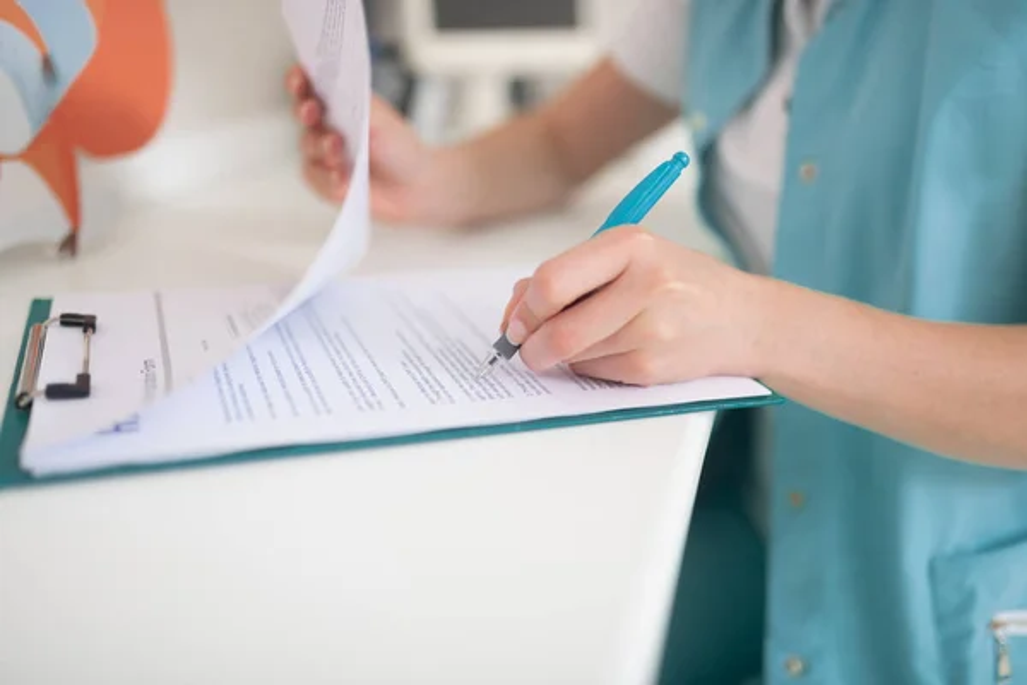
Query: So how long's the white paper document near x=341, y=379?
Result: 28.5cm.
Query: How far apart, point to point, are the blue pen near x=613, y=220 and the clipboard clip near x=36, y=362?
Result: 24.4cm.
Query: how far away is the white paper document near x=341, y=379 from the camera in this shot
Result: 55.0cm.
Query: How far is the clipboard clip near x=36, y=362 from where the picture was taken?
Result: 55.3cm.
